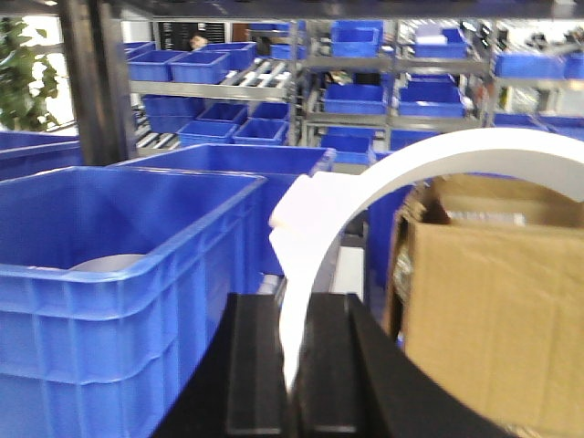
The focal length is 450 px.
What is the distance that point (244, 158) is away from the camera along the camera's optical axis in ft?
3.562

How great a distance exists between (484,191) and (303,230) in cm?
48.1

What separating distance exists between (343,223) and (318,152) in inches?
37.41

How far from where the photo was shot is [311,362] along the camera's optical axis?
9.2 cm

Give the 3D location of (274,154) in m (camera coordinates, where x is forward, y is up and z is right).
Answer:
(1.070, 0.111, -0.042)

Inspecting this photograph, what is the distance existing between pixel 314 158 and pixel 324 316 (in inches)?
37.75

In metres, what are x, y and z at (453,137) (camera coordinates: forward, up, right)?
(0.111, 0.016, 0.039)

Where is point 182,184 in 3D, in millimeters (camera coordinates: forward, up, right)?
(676, 26, -161)

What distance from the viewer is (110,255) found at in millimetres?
722

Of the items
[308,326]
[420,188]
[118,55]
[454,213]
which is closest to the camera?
[308,326]

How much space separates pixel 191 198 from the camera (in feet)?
2.228

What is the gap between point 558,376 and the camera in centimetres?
35.8

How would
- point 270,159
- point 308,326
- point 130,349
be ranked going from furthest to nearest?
point 270,159, point 130,349, point 308,326

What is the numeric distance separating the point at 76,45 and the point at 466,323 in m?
0.832

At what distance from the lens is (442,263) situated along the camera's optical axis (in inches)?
14.45

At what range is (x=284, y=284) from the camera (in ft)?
2.434

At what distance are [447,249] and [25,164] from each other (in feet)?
2.639

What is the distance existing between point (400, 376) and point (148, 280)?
27.7 cm

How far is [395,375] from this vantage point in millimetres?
81

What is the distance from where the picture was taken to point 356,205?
111 millimetres

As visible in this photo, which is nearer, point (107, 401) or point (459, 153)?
point (459, 153)

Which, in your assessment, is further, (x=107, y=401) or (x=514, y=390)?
(x=514, y=390)

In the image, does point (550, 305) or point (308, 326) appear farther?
point (550, 305)
